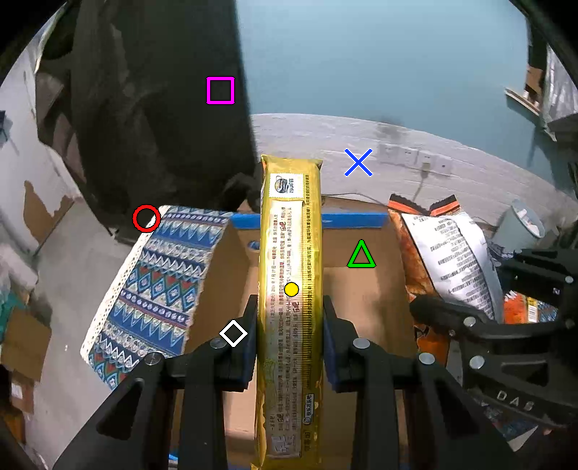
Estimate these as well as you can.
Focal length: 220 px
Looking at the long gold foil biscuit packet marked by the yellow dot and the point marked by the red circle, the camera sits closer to the long gold foil biscuit packet marked by the yellow dot.
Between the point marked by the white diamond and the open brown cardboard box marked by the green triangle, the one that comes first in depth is the point marked by the white diamond.
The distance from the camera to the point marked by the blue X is 0.833 m.
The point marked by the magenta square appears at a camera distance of 0.540 m.
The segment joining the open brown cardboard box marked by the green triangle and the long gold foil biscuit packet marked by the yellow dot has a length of 0.255 m.
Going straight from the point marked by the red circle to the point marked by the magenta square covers 0.454 m.
